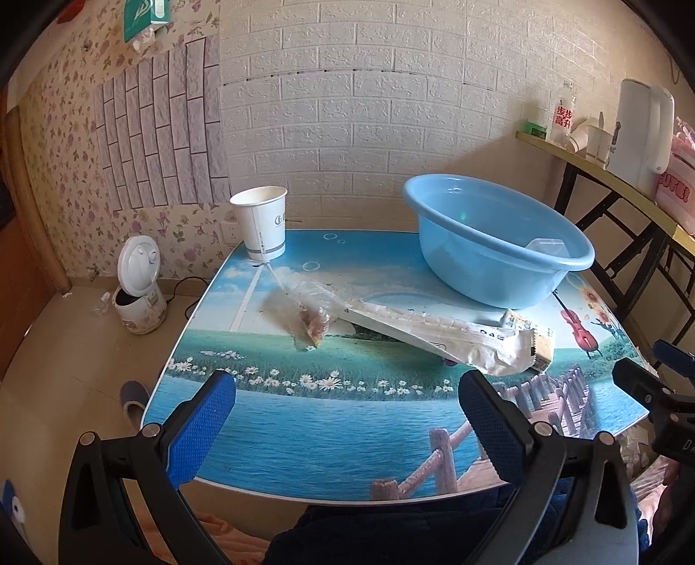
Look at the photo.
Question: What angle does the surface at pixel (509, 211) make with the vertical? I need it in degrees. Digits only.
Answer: 26

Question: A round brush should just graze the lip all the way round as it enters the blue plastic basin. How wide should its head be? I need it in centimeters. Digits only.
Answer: 24

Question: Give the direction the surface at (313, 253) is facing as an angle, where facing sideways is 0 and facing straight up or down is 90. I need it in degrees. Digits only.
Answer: 90

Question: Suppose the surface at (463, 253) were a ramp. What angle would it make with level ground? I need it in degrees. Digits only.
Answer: 74

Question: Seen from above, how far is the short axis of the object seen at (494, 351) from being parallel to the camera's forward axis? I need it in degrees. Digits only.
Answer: 26

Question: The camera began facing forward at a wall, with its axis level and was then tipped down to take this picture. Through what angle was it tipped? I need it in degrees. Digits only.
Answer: 37

